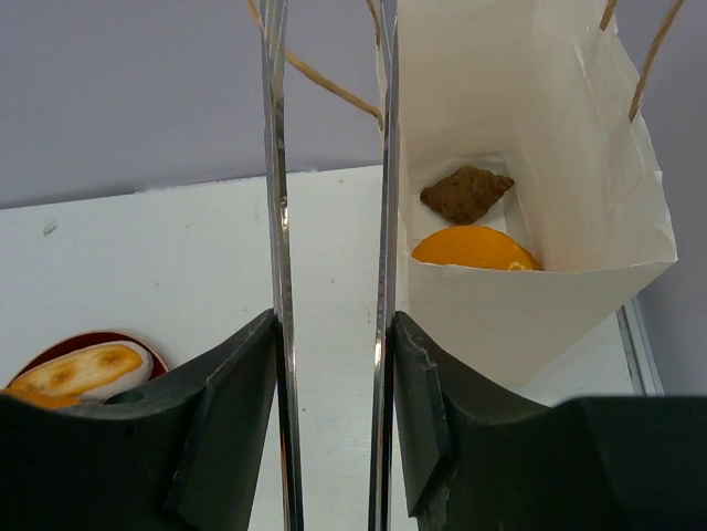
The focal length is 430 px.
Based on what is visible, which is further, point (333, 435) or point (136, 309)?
point (136, 309)

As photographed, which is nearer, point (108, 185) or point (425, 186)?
point (425, 186)

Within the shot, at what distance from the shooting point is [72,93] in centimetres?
53.8

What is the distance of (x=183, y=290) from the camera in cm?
61.3

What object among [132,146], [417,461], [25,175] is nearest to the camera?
[417,461]

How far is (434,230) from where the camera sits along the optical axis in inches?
21.51

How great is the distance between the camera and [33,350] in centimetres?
62.8

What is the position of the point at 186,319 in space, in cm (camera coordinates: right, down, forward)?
(-23.0, 6.5, 59.2)

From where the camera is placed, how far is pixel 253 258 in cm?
61.0

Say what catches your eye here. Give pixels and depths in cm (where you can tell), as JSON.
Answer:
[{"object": "brown bun", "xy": [466, 193], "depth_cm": 51.4}, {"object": "orange bread", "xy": [475, 249]}]

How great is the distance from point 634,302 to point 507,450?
0.55m

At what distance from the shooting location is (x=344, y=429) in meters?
0.49

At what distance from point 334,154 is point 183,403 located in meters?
0.59

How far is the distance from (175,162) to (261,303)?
26.6cm

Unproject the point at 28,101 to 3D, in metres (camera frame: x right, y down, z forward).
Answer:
(-0.421, -0.220, 0.552)

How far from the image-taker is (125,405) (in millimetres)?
68

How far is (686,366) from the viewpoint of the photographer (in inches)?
16.67

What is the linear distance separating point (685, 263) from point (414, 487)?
453mm
